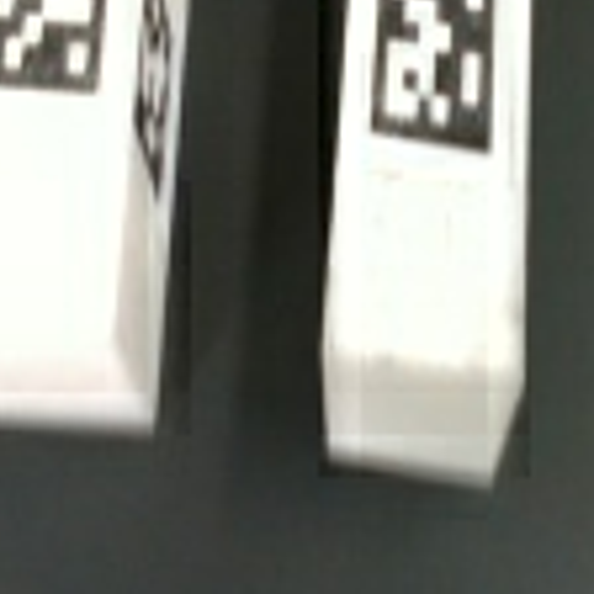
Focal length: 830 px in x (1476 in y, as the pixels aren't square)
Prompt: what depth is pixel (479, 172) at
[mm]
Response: 126

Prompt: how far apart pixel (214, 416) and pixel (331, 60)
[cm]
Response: 4.6

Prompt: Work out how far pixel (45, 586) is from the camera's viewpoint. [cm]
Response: 15.1

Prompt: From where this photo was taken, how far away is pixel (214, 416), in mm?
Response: 155

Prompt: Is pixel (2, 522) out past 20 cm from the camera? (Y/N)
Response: N

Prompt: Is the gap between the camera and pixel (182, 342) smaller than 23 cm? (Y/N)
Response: Y

